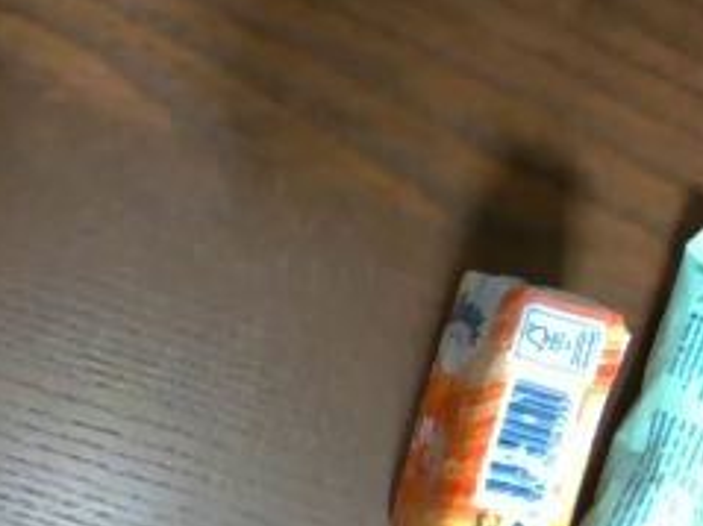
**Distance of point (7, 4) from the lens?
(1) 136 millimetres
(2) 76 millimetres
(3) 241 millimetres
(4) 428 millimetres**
(3)

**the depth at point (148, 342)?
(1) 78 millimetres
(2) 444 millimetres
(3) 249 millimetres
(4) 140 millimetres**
(3)

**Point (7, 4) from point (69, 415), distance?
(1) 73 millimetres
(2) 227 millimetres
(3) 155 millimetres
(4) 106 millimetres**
(4)

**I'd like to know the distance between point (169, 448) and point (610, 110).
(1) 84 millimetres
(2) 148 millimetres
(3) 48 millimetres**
(2)

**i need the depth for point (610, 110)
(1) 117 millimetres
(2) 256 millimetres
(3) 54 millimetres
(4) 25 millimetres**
(2)

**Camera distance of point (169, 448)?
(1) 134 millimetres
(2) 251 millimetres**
(2)

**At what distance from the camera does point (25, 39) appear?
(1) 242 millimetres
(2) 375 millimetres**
(1)

